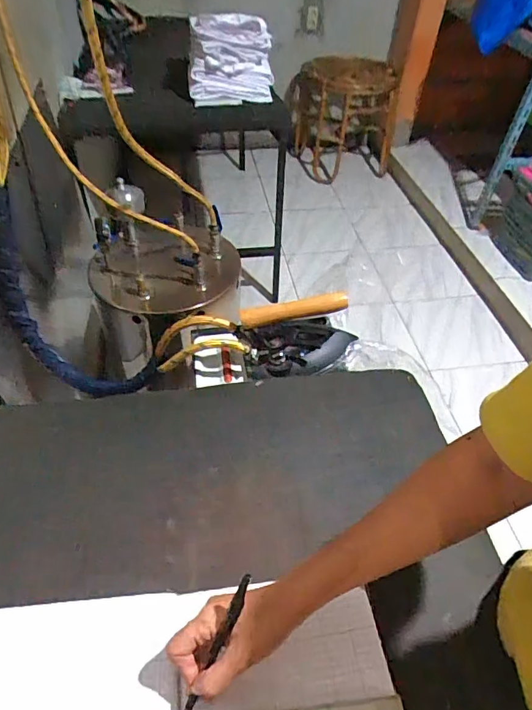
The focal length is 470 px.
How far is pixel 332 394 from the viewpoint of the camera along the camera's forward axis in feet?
2.270

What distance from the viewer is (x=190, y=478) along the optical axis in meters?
0.596

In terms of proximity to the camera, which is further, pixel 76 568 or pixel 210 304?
pixel 210 304

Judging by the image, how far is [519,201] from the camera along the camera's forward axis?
6.185ft

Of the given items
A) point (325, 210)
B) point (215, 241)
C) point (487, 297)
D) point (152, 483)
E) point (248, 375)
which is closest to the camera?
point (152, 483)

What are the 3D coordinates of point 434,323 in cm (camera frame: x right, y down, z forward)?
(68.0, -12.5, 190.7)

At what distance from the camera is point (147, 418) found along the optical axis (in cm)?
63.9

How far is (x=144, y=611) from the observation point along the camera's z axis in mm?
468

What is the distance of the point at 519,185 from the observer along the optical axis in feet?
6.259

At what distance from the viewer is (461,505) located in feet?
1.295

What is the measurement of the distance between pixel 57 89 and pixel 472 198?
6.230 feet

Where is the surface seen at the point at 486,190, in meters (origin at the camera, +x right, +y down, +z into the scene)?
(1.010, -0.754, 2.172)

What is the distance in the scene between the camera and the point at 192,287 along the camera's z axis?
111.5 cm

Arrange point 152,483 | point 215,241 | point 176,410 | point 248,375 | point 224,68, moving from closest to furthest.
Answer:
point 152,483 < point 176,410 < point 248,375 < point 215,241 < point 224,68

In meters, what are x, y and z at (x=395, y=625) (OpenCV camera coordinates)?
(0.136, 0.283, 0.491)

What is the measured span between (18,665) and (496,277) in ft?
6.672

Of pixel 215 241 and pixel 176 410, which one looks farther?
pixel 215 241

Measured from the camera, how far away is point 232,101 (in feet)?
5.073

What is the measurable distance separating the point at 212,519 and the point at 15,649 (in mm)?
227

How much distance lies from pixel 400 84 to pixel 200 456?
8.079 ft

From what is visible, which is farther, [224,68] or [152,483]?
[224,68]

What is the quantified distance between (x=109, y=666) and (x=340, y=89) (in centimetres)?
260.0

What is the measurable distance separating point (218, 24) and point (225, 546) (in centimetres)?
165.3
